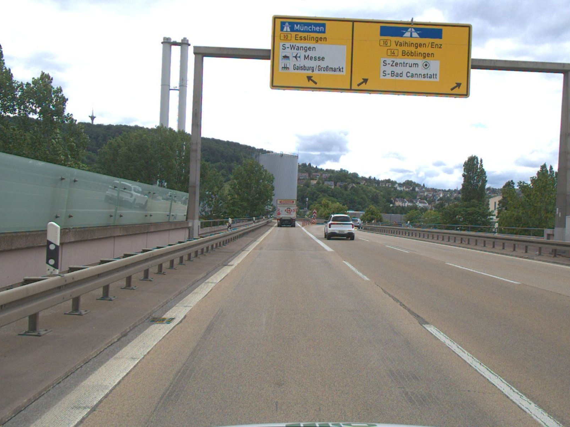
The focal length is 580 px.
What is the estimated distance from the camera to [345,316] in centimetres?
861

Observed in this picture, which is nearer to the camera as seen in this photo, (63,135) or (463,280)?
(463,280)

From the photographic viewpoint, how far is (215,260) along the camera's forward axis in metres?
18.6

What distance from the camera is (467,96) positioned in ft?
75.2

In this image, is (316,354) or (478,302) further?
(478,302)

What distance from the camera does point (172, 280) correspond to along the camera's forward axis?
12.4m

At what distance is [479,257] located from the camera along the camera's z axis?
73.4 ft

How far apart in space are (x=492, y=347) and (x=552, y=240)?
55.3 feet

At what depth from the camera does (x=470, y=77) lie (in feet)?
74.9

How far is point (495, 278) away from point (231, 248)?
42.7ft

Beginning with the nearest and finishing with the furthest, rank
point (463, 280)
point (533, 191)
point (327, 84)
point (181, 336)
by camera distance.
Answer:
point (181, 336) → point (463, 280) → point (327, 84) → point (533, 191)

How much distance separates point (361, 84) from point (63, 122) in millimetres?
13793

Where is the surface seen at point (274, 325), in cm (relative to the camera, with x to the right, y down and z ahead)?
(-14, 147, 789)

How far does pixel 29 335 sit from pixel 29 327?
0.45 m

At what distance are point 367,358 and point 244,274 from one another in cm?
902

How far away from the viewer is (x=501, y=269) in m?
16.9

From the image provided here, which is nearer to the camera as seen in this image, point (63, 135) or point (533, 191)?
point (63, 135)

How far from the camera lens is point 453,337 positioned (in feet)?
23.8

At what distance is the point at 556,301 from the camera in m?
10.4

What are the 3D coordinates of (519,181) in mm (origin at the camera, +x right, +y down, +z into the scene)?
(12988, -1685, 31435)

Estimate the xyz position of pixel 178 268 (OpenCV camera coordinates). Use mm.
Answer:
(-2703, 1336, 14672)

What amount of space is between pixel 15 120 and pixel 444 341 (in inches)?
1018

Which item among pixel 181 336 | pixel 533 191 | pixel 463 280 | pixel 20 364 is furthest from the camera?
pixel 533 191
